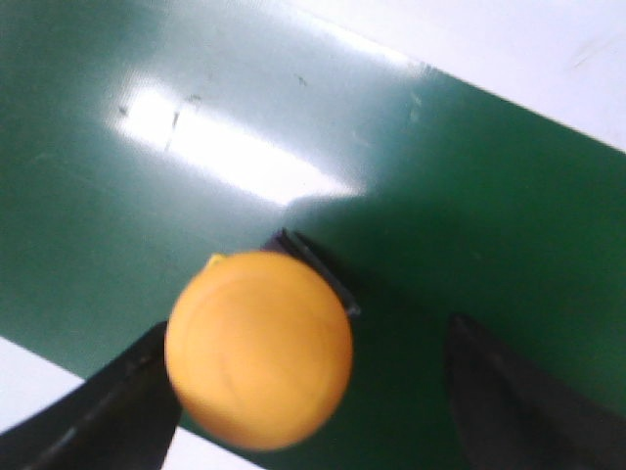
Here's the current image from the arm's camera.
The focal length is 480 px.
Move the jaws to point at the yellow button: how far each way? Use inches. Tell me briefly.
Shift it 0.5 inches left and 0.9 inches up.
